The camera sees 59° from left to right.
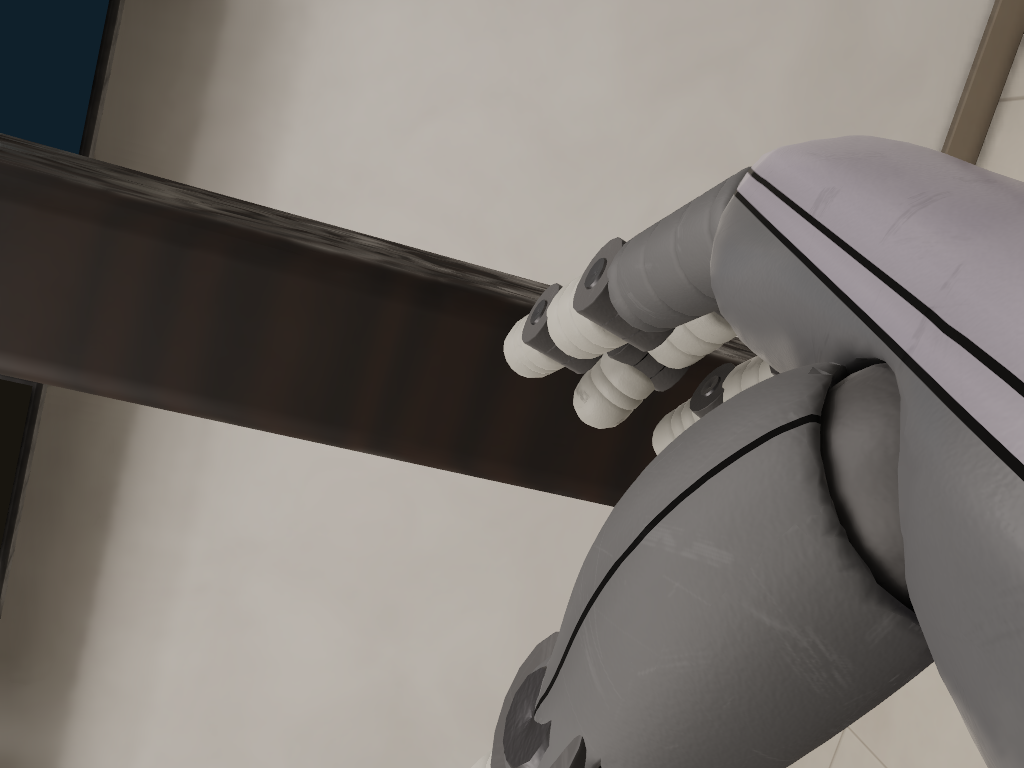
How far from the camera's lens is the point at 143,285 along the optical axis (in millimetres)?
257

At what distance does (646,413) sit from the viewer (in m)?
0.296

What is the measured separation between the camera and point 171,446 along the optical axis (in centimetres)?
196.8

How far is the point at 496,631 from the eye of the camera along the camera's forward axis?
7.290 feet

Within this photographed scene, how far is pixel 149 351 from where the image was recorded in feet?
0.858

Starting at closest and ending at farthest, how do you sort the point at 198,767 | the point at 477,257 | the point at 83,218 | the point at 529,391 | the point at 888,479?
the point at 888,479
the point at 83,218
the point at 529,391
the point at 477,257
the point at 198,767

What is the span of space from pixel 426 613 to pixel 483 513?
0.282 m

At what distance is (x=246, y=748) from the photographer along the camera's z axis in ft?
7.094

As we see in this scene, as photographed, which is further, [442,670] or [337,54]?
[442,670]

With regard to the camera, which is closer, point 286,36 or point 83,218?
point 83,218

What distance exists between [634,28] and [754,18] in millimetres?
279

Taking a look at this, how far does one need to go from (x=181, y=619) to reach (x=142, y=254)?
6.562 feet

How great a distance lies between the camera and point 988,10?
83.03 inches

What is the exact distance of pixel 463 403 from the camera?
0.283 metres

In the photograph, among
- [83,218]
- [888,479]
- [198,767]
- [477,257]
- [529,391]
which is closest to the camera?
[888,479]

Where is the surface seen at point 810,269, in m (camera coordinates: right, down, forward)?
(0.031, -0.012, 0.093)

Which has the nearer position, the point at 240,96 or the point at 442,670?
the point at 240,96

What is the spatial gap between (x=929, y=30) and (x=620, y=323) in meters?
2.293

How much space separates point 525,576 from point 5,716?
121.3cm

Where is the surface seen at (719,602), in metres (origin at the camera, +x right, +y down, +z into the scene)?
(0.018, 0.019, 0.077)

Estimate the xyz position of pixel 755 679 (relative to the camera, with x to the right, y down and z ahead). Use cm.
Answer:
(2.1, 2.5, 7.8)

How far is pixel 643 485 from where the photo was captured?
8.7 centimetres

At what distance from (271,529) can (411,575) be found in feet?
1.127
